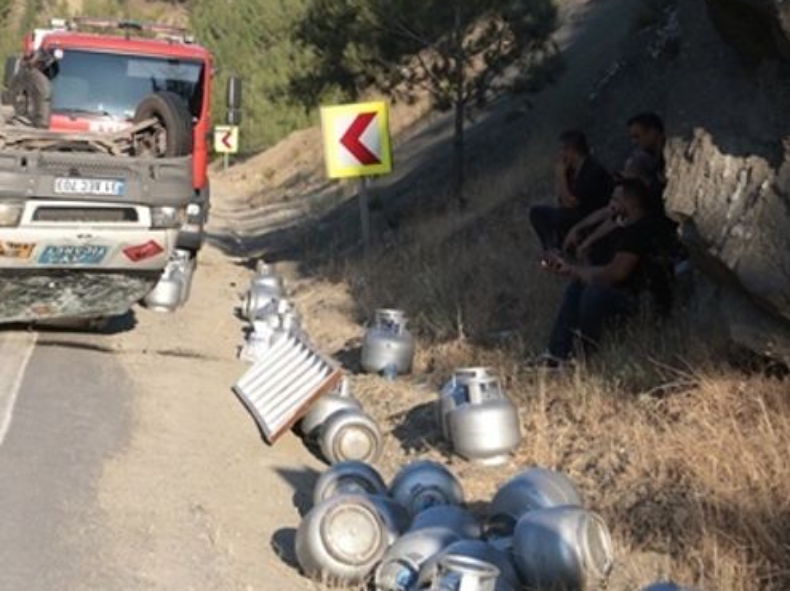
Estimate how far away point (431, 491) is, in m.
7.41
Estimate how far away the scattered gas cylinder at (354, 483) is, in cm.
761.7
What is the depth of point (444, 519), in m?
6.76
